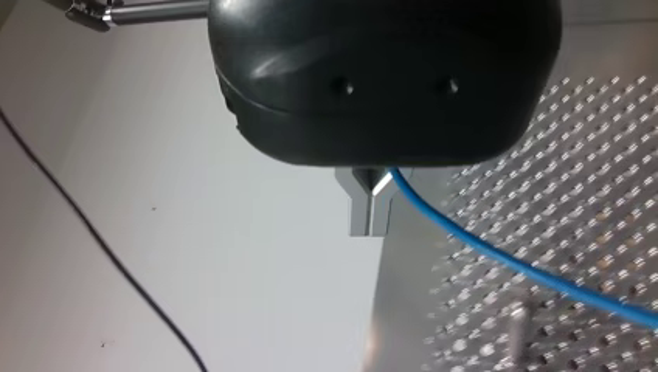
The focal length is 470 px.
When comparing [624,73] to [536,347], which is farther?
[624,73]

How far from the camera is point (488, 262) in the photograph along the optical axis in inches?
15.07

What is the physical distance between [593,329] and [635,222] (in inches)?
3.59

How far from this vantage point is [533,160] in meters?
0.41

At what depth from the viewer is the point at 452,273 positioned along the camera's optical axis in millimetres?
387

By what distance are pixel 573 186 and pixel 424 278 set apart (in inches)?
5.64

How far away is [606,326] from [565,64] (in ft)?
0.79

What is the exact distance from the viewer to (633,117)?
1.308 ft

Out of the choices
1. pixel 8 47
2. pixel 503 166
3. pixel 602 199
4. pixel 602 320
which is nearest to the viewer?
pixel 602 320

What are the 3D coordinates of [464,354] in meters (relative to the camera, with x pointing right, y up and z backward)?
(0.099, -0.116, -0.358)

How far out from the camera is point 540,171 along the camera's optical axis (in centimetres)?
40.3

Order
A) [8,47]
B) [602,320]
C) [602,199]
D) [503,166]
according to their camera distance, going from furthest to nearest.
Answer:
[8,47] > [503,166] > [602,199] > [602,320]

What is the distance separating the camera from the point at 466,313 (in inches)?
14.59

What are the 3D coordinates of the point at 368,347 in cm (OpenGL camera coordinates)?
(2.8, -12.0, -38.3)

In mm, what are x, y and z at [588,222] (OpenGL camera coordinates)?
(201, -17, -374)

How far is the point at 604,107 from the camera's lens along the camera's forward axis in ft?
1.35

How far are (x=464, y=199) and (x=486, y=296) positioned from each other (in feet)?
0.29

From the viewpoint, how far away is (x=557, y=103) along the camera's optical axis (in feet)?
1.39

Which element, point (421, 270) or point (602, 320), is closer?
point (602, 320)

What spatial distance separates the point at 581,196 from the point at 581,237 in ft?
0.12

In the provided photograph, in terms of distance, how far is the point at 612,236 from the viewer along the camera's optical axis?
0.36 meters

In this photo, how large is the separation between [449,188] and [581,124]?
0.408 feet
